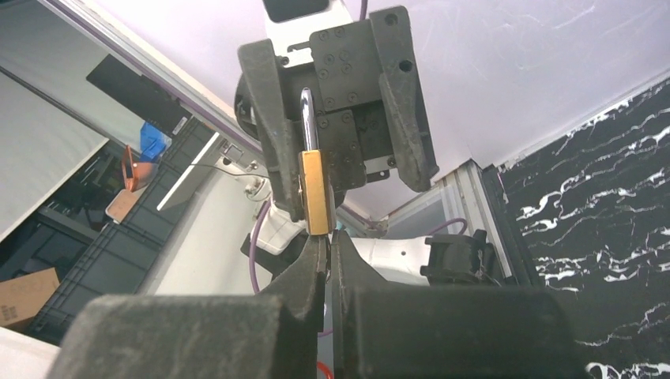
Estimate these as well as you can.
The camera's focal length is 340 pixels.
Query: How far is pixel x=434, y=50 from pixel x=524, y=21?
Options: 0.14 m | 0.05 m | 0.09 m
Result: 0.14 m
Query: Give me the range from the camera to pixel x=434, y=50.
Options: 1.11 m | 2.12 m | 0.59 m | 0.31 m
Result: 0.59 m
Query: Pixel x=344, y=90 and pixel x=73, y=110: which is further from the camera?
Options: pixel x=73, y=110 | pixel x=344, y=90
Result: pixel x=73, y=110
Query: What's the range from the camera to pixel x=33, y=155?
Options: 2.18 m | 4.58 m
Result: 2.18 m
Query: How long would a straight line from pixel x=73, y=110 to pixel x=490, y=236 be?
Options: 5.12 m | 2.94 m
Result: 2.94 m
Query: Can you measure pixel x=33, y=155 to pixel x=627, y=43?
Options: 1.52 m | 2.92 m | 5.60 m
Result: 2.92 m
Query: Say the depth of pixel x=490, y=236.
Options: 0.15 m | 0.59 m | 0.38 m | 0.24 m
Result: 0.59 m
